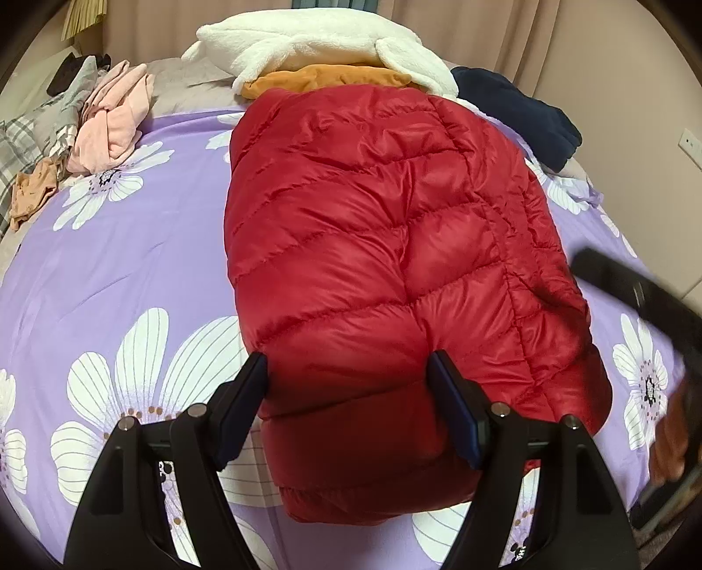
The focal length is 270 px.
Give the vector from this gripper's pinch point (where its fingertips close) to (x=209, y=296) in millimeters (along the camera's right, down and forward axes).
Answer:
(-116, -28, 68)

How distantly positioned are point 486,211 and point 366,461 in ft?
0.401

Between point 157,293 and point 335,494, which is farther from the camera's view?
point 157,293

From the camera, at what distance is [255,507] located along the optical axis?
117mm

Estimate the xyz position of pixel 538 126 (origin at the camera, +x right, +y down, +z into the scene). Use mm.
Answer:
(375, -325, 364)

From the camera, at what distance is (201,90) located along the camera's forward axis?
0.357 metres

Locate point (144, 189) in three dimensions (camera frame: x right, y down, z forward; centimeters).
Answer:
(-28.3, -13.5, 26.8)

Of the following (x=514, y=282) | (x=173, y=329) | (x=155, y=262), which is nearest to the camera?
(x=514, y=282)

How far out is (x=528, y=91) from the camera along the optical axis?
85.3 cm

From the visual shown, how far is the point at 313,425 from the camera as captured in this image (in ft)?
0.304

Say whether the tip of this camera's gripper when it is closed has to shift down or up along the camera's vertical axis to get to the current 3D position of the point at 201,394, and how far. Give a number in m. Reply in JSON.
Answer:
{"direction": "down", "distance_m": 0.038}

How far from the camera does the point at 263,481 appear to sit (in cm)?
13.0

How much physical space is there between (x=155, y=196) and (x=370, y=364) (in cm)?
33.8

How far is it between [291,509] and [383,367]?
0.083 metres

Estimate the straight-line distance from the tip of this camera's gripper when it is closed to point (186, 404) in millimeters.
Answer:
123

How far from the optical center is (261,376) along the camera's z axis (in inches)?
3.82

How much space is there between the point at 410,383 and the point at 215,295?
172 millimetres

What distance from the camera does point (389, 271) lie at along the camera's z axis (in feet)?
0.352

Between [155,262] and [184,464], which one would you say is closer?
[184,464]

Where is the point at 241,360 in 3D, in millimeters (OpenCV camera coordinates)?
(-77, 51, 173)

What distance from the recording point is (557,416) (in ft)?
0.297

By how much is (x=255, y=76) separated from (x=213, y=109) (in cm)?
10.0

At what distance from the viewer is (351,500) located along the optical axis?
80 mm

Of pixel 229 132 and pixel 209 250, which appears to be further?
pixel 229 132

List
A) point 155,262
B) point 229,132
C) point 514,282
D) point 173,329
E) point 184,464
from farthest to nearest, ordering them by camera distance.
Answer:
point 229,132
point 155,262
point 173,329
point 514,282
point 184,464

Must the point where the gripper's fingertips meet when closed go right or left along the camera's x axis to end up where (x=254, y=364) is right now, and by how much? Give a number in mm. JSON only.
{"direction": "left", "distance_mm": 36}

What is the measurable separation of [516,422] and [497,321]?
2.21 inches
